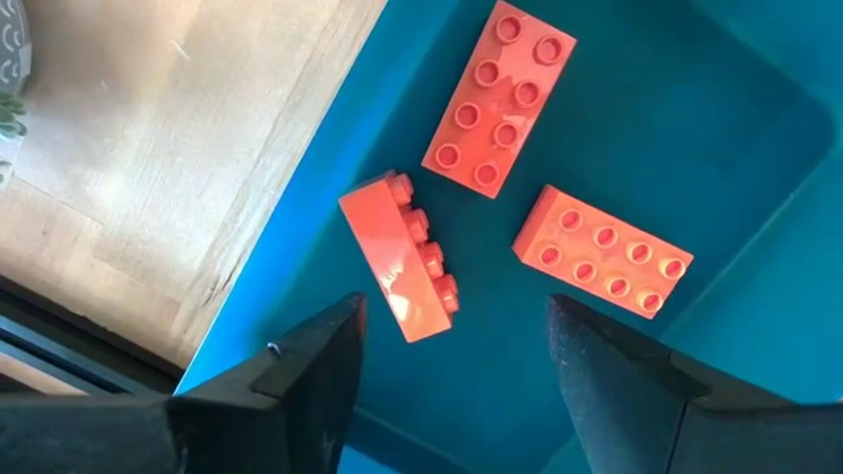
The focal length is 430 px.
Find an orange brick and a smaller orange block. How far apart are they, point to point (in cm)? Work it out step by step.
Orange brick: at (522, 52), depth ≈ 15.1 cm
Smaller orange block: at (577, 244), depth ≈ 17.0 cm
Difference across the image ≈ 7.3 cm
Depth difference = 17.0 − 15.1 = 1.9 cm
Total distance = √(difference across the image² + depth difference²) = √(7.3² + 1.9²) = 7.5 cm
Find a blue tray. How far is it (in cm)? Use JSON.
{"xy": [686, 132], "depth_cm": 17.7}
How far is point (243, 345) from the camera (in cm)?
20.8
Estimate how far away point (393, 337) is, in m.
0.209
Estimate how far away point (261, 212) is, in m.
0.192
